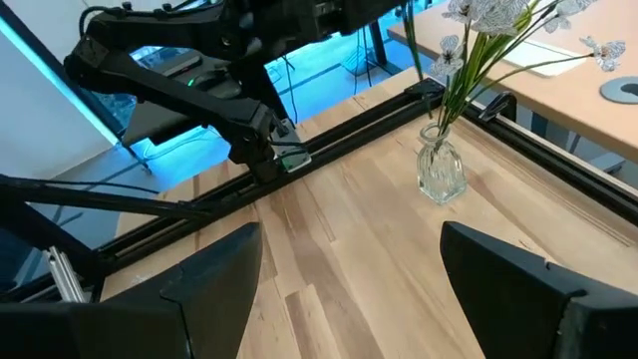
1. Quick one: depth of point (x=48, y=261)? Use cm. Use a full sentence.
The camera is separated from point (x=48, y=261) by 53.1cm.
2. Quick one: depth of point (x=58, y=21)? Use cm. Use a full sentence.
The camera is separated from point (x=58, y=21) by 223.5cm.
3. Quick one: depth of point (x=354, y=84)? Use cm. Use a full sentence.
The camera is separated from point (x=354, y=84) by 250.1cm.
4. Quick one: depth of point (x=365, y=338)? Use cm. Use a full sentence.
The camera is separated from point (x=365, y=338) by 37.2cm.
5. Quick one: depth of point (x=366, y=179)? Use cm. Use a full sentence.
The camera is separated from point (x=366, y=179) by 55.8cm.
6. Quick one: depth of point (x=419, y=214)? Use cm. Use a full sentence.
The camera is separated from point (x=419, y=214) by 47.0cm.
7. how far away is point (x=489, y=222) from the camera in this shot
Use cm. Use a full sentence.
The estimated depth of point (x=489, y=222) from the camera is 42.4cm.
